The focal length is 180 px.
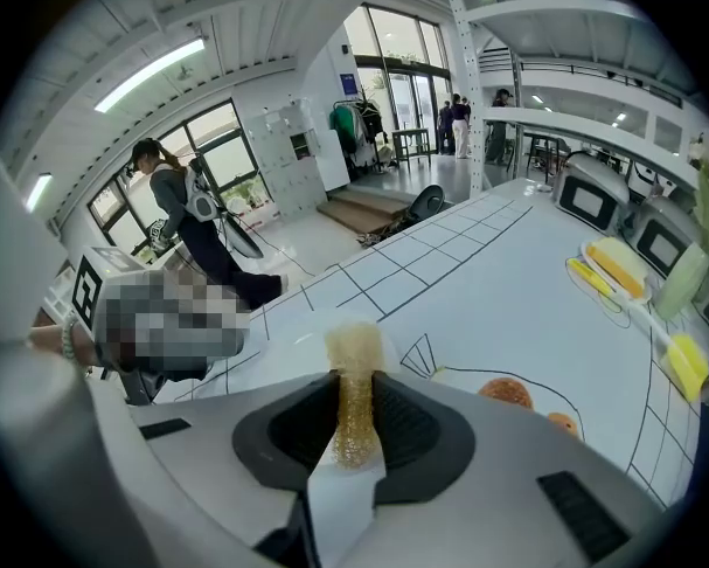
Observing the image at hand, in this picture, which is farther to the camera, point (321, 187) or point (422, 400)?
point (321, 187)

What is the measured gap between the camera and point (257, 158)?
2.301 m

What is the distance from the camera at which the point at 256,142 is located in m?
2.134

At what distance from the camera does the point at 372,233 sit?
69.79 inches

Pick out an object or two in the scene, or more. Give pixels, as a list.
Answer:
- sponge (354,392)

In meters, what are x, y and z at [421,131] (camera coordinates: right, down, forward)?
(1.333, -3.090, 2.795)

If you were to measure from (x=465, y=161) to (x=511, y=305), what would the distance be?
15.782 feet

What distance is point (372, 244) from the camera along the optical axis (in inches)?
66.43

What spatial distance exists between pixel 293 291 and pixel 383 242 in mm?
173

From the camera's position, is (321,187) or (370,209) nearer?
(370,209)

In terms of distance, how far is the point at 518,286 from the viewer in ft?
0.554

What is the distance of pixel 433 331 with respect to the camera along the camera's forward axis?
0.164 metres

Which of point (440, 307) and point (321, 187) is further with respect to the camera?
point (321, 187)

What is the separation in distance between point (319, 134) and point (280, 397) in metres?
3.575

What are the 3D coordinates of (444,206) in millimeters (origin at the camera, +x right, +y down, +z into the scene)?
(849, -739, 1489)

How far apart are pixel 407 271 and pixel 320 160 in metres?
3.340

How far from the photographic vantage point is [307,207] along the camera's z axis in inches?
120.83

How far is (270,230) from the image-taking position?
2906mm
